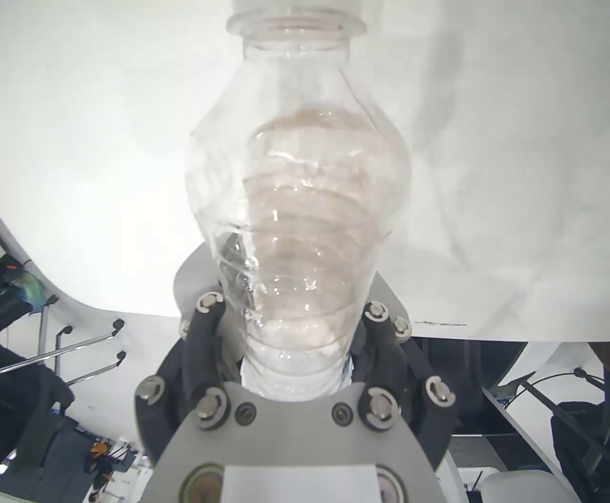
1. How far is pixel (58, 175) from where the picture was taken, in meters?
0.136 m or so.
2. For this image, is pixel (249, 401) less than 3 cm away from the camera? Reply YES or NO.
NO.
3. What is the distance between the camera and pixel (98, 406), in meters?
Somewhere near 2.381 m.
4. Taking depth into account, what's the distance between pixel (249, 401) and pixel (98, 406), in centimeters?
It's about 364.0 cm.
